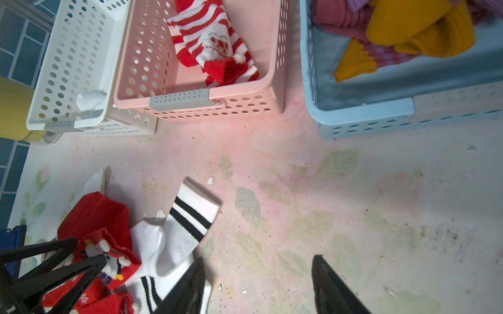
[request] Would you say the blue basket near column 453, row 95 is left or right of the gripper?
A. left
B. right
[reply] B
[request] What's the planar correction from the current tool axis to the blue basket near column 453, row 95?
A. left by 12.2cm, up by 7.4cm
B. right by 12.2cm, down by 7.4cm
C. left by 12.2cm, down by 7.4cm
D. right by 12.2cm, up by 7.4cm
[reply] D
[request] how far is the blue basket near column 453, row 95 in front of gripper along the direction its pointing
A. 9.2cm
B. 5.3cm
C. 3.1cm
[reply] B
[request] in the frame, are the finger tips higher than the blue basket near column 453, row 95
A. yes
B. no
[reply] B
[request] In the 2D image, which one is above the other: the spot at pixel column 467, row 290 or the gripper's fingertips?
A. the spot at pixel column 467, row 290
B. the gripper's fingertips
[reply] B
